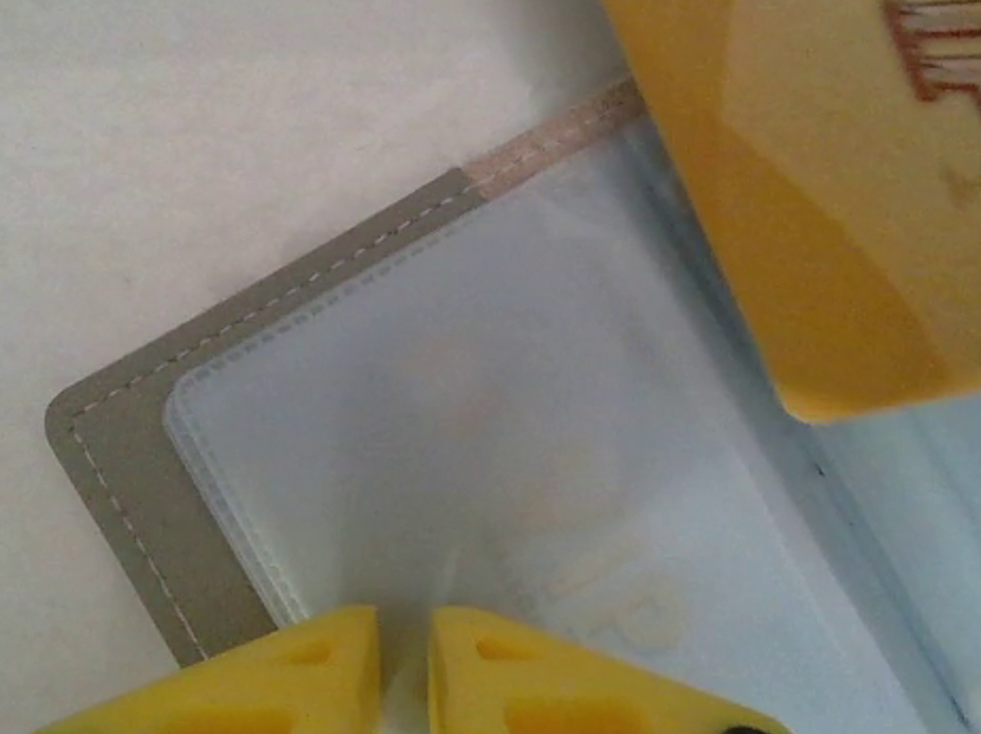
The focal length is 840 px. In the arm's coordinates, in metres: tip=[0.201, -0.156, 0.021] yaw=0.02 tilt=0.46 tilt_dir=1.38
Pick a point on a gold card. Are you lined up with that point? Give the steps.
Gold card: at (837, 3)
Going straight down, the gripper lands at: (397, 626)
Error right in the picture ≈ 0.037 m
Error up in the picture ≈ 0.064 m
Picture right, in the arm's axes = (cos(yaw), sin(yaw)) = (cos(0.02), sin(0.02)) = (1.000, 0.020)
Picture up, in the arm's axes = (-sin(yaw), cos(yaw)) = (-0.020, 1.000)
Move = error right × picture right + error up × picture up = 0.037 × (1.000, 0.020) + 0.064 × (-0.020, 1.000) = (0.036, 0.065) m
Target = tip + move = (0.201, -0.156) + (0.036, 0.065) = (0.237, -0.091) m
Length of the move = √(0.036² + 0.065²) = 0.074 m
Lined up (within 0.02 m)? 0.074 ≥ 0.02, so no
